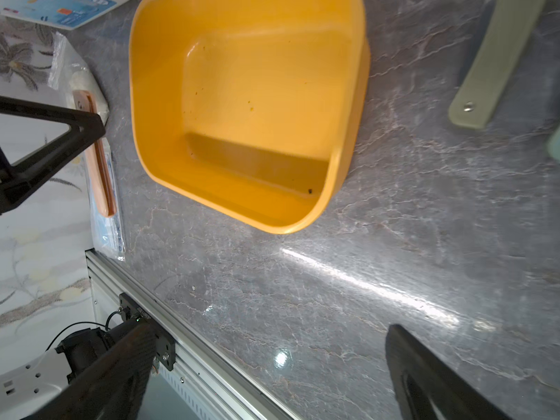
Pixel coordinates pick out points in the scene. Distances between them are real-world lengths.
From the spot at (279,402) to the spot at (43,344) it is 0.74 m.
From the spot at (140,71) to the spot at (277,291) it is 0.27 m.
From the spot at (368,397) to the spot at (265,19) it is 0.35 m.
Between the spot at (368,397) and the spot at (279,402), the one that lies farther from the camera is the spot at (279,402).
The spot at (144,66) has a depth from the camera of 0.24 m.
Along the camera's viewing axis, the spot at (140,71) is 0.24 m out.
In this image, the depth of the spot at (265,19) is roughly 0.21 m.
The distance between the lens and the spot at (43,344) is 0.63 m.
